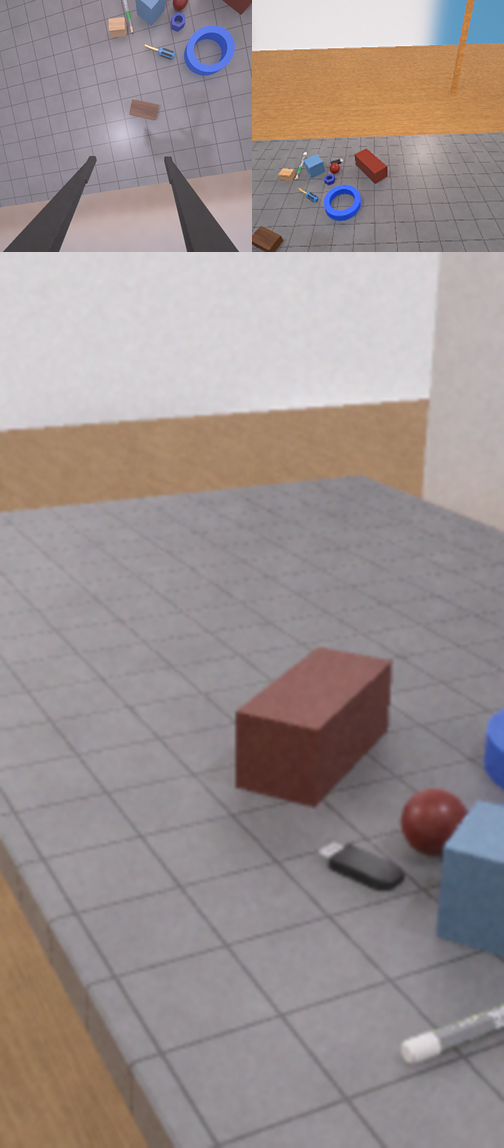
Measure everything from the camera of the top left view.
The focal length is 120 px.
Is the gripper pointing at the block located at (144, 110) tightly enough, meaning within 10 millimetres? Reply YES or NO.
NO
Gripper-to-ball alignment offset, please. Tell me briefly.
I'd say 105 millimetres right and 208 millimetres up.
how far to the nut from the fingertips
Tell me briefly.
My estimate: 375 millimetres.
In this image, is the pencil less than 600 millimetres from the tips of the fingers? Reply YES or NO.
YES
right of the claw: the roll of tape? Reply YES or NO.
YES
